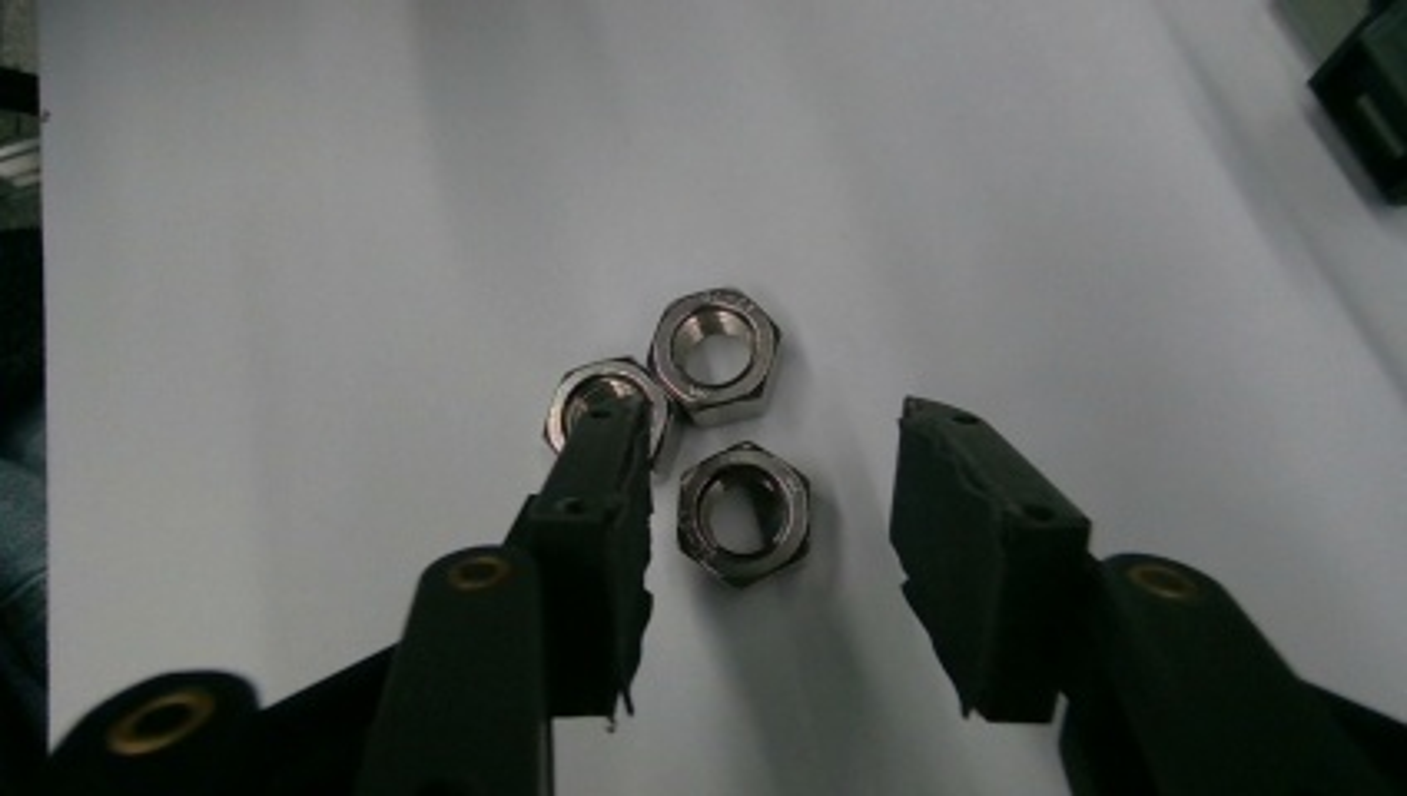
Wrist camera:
width check, the steel nut located at <744, 469> vs 0.35 inches: is it wider
Yes or no?

yes

Please compute the straight-line distance between the hex nut located at <608, 379> and the steel nut located at <744, 469>.

~1.1 inches

What's the camera depth reading for the hex nut located at <608, 379>?

~5.0 inches

